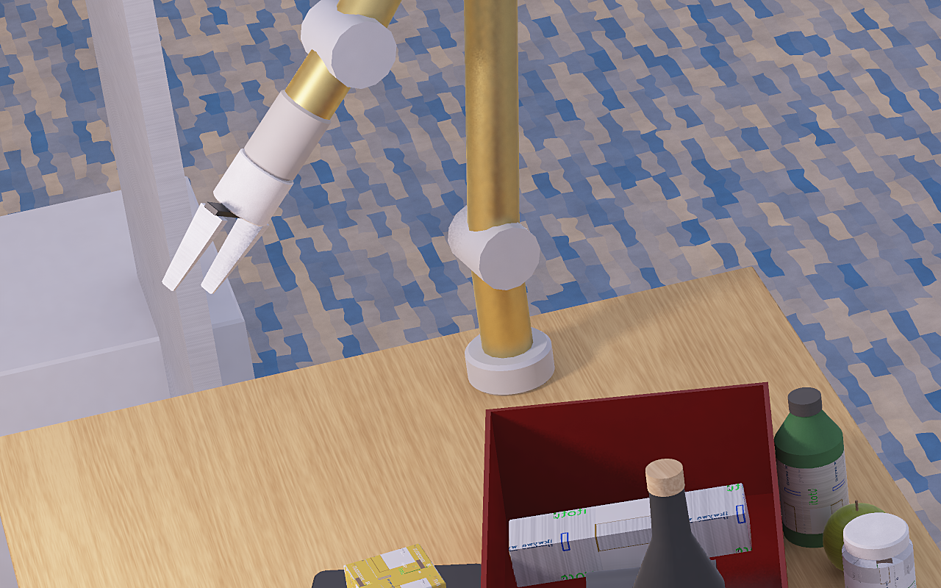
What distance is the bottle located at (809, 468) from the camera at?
Around 352 cm
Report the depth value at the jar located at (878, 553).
Around 336 cm
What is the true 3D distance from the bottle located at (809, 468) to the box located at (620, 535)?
Around 22 cm
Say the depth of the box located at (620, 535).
Around 340 cm
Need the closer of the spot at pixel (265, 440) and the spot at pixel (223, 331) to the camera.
The spot at pixel (265, 440)
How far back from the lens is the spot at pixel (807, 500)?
Around 354 cm
